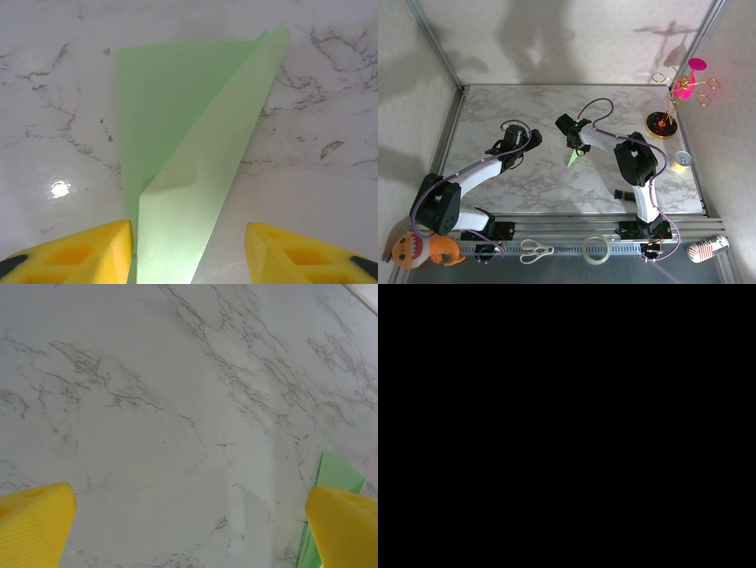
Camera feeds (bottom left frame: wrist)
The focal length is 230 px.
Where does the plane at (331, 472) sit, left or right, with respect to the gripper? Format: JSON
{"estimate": "right"}
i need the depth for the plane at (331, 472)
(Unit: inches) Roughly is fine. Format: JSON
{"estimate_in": 11}
